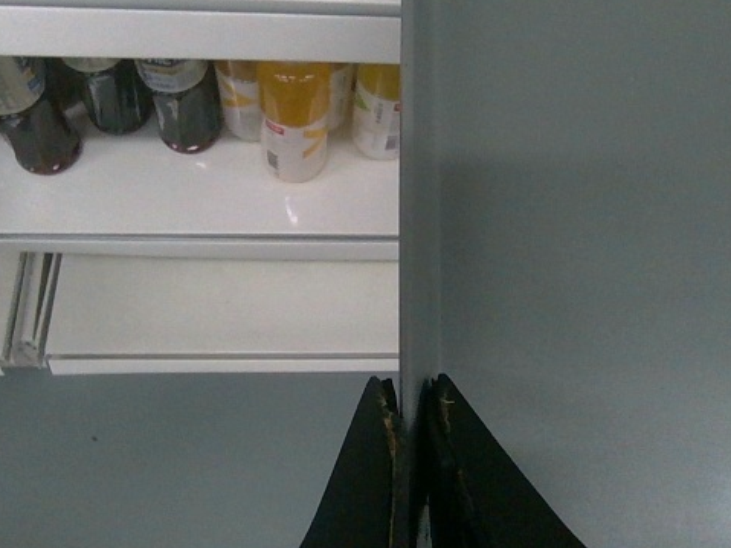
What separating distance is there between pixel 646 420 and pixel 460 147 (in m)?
0.061

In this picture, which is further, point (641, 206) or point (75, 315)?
point (75, 315)

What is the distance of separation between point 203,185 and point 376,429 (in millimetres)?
566

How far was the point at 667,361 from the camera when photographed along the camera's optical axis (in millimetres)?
110

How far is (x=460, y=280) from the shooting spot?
122mm

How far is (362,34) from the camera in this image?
33.8 cm

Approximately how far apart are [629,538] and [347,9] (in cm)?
30.4

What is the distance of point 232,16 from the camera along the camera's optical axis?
0.329m

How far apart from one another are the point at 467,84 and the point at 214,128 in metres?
0.518

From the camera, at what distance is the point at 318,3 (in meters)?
0.334

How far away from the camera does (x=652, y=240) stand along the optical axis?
4.62 inches

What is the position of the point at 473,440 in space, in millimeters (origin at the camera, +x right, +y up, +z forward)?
(14, -22, 82)

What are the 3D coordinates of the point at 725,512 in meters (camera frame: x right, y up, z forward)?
(0.063, -0.041, 0.109)

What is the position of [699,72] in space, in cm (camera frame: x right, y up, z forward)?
(7.1, 4.3, 13.2)

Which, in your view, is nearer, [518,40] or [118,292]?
[518,40]

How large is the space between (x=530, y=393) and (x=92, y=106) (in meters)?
0.582

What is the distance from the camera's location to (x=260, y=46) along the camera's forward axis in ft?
1.117

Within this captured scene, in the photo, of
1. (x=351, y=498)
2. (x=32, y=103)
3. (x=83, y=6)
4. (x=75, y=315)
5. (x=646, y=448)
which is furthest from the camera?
(x=75, y=315)

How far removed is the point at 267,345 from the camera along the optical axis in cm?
78.1

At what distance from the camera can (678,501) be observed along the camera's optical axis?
0.354 ft

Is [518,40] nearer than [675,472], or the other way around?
[675,472]

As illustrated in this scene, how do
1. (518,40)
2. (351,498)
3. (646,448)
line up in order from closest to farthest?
1. (351,498)
2. (646,448)
3. (518,40)

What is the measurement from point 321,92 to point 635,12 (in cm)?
39.1
